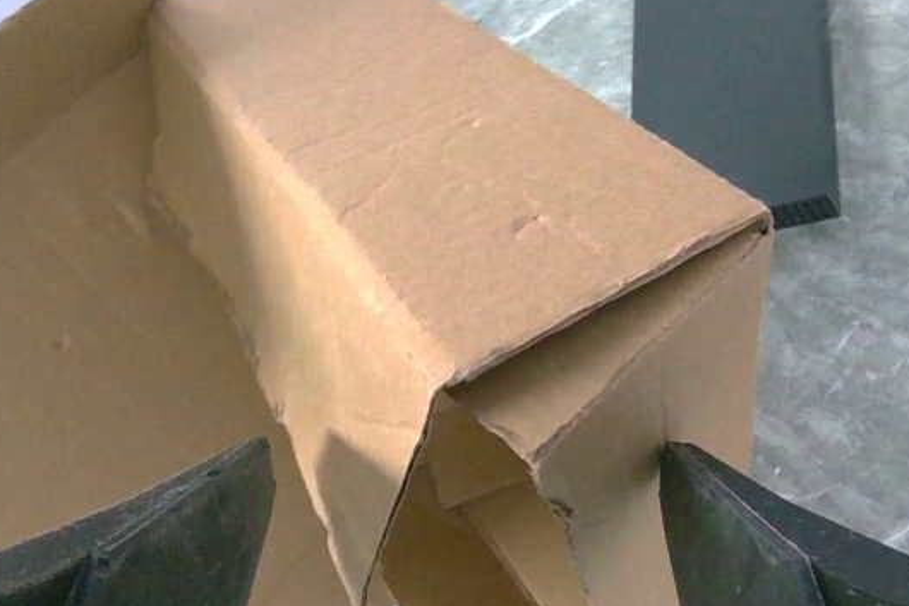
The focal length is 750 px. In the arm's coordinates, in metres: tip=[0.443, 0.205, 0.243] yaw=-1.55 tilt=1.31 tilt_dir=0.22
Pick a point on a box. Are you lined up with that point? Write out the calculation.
Box: pixel (242, 212)
Going straight down, the gripper lands at: (466, 455)
Error right in the image ≈ -0.053 m
Error up in the image ≈ 0.065 m
Image right, in the arm's axes = (cos(yaw), sin(yaw)) = (cos(-1.55), sin(-1.55)) = (0.021, -1.000)
Image up, in the arm's axes = (-sin(yaw), cos(yaw)) = (1.000, 0.021)
Move = error right × image right + error up × image up = -0.053 × (0.021, -1.000) + 0.065 × (1.000, 0.021) = (0.064, 0.054) m
Goal = tip + move = (0.443, 0.205) + (0.064, 0.054) = (0.507, 0.259) m
Length of the move = √(0.064² + 0.054²) = 0.084 m
Lined up (within 0.02 m)? 0.084 ≥ 0.02, so no
